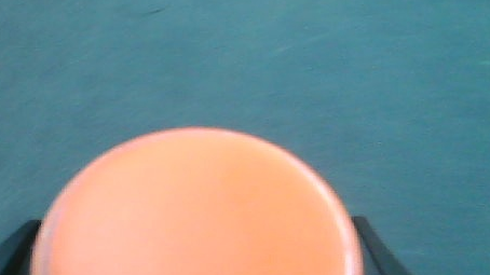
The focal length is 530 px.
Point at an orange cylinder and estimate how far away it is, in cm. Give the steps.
Pixel: (195, 260)
Edge pixels: (33, 256), (359, 256)
Span in the image = 359 − 33 = 326 px
Real span ≈ 5.0 cm
Depth = focal length × real span / span in the image = 530 × 5.0 / 326 = 8.1 cm
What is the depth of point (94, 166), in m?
0.10
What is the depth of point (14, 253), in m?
0.10
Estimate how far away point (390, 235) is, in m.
0.29
